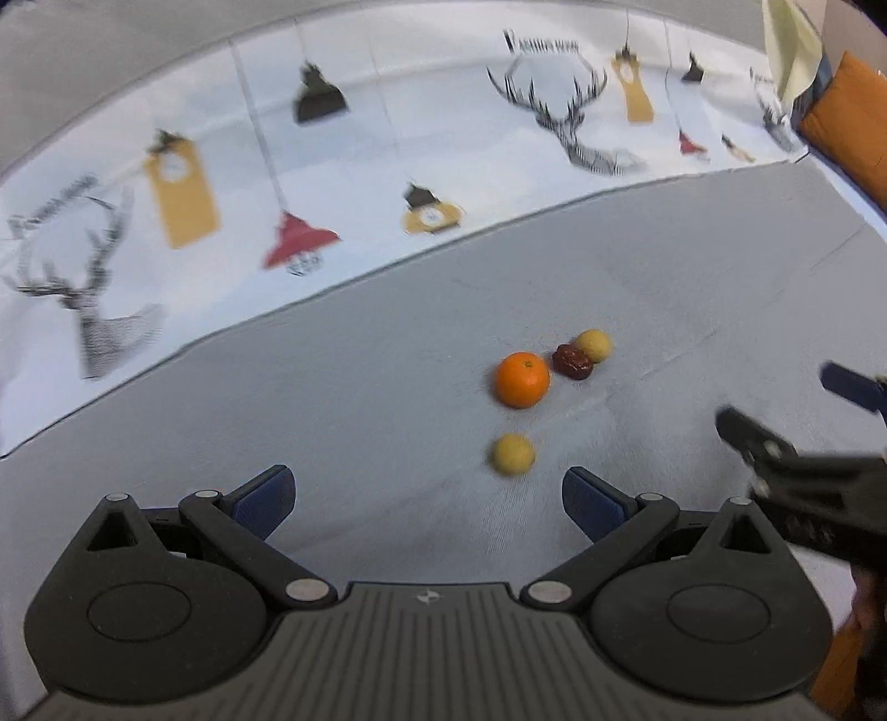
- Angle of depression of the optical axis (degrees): 56
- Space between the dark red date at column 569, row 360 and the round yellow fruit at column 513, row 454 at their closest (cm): 6.6
